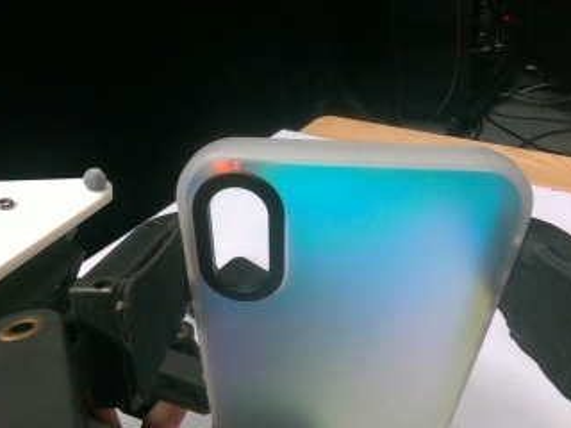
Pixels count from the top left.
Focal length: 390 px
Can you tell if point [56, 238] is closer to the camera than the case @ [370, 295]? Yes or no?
no

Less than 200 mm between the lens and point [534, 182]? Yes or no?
no

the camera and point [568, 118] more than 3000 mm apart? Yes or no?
no

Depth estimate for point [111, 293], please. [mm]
approximately 65 mm

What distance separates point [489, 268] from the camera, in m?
approximately 0.079 m

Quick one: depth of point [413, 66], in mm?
approximately 1426 mm

